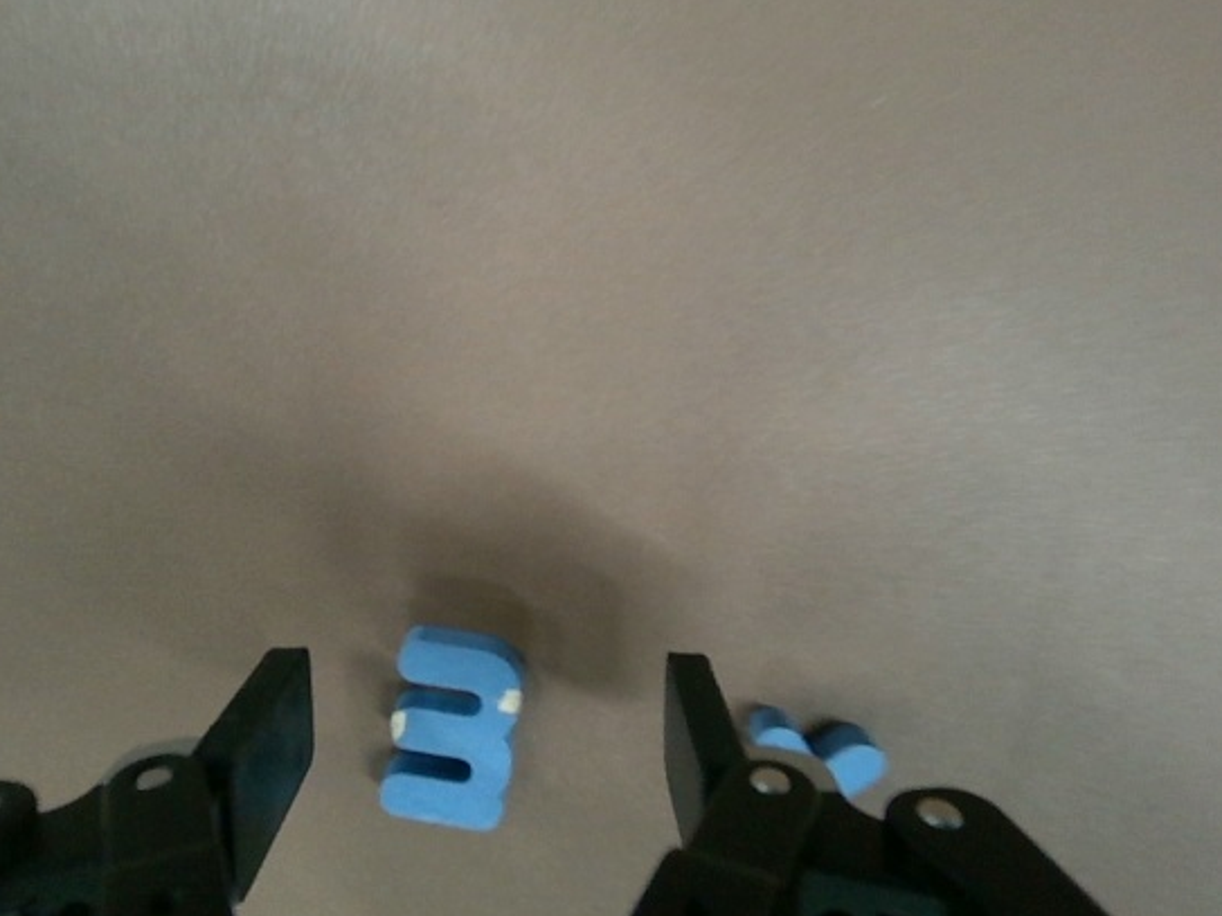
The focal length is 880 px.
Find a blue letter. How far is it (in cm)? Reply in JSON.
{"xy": [453, 732], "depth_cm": 16.3}
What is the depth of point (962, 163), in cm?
15.6
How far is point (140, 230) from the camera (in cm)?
16.2
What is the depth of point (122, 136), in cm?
16.0
